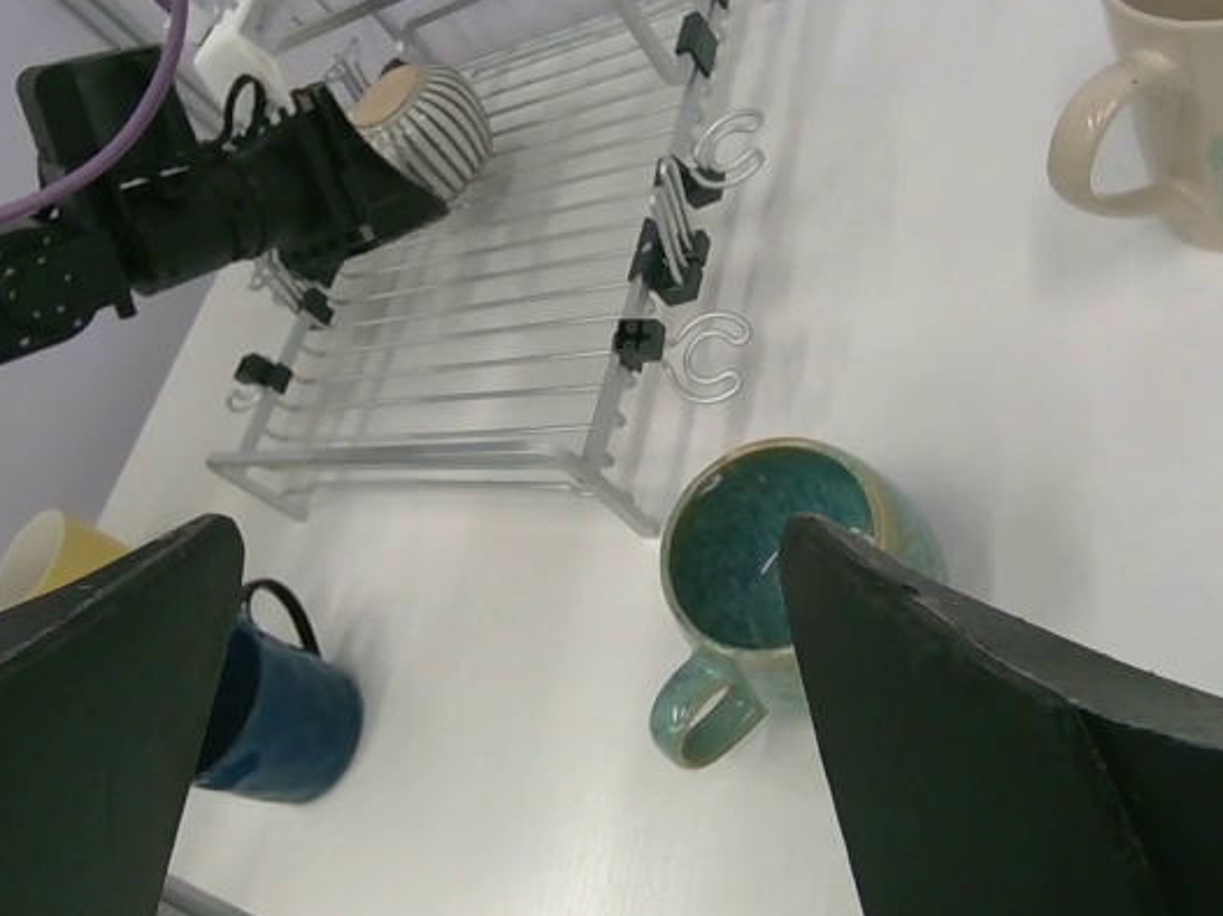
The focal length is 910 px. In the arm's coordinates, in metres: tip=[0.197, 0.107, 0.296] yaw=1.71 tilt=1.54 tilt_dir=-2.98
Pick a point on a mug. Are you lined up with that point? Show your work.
Mug: pixel (719, 552)
Going straight down, the gripper lands at: (943, 853)
Offset right in the picture ≈ -0.048 m
Offset up in the picture ≈ 0.115 m
Picture right, in the arm's axes = (cos(yaw), sin(yaw)) = (cos(1.71), sin(1.71)) = (-0.139, 0.990)
Picture up, in the arm's axes = (-sin(yaw), cos(yaw)) = (-0.990, -0.139)
Move = offset right × picture right + offset up × picture up = -0.048 × (-0.139, 0.990) + 0.115 × (-0.990, -0.139) = (-0.107, -0.064) m
New position = tip + move = (0.197, 0.107) + (-0.107, -0.064) = (0.090, 0.043) m
Length of the move = √((-0.107)² + (-0.064)²) = 0.125 m
Lined up (within 0.02 m)? 0.125 ≥ 0.02, so no
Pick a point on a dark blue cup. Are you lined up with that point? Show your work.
Dark blue cup: pixel (284, 712)
Going straight down, the gripper lands at: (943, 853)
Offset right in the picture ≈ -0.301 m
Offset up in the picture ≈ 0.095 m
Picture right, in the arm's axes = (cos(yaw), sin(yaw)) = (cos(1.71), sin(1.71)) = (-0.139, 0.990)
Picture up, in the arm's axes = (-sin(yaw), cos(yaw)) = (-0.990, -0.139)
Move = offset right × picture right + offset up × picture up = -0.301 × (-0.139, 0.990) + 0.095 × (-0.990, -0.139) = (-0.052, -0.311) m
New position = tip + move = (0.197, 0.107) + (-0.052, -0.311) = (0.145, -0.204) m
Length of the move = √((-0.052)² + (-0.311)²) = 0.315 m
Lined up (within 0.02 m)? 0.315 ≥ 0.02, so no
